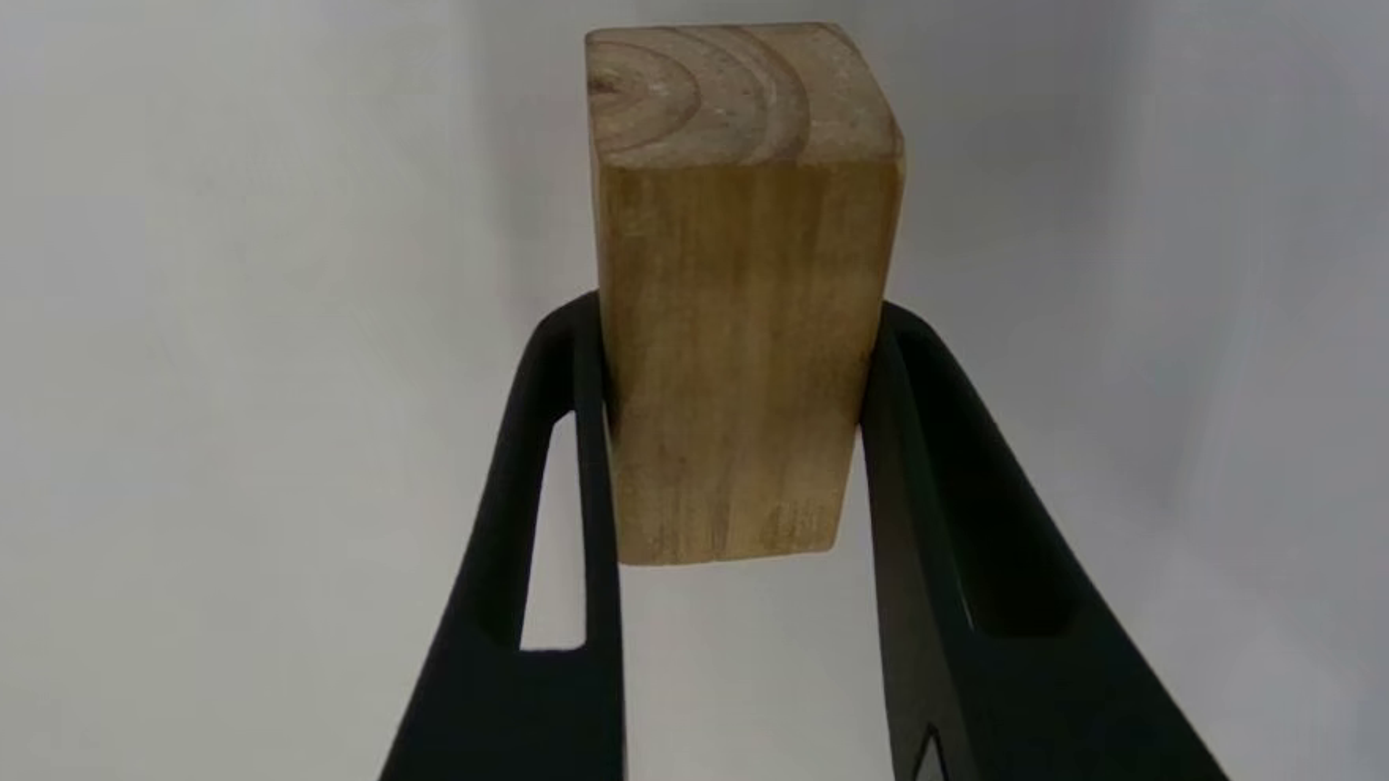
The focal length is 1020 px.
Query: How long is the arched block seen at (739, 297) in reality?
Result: 6.3 cm.
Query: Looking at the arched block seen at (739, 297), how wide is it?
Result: 2.9 cm.
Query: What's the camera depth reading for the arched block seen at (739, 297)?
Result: 10.4 cm.
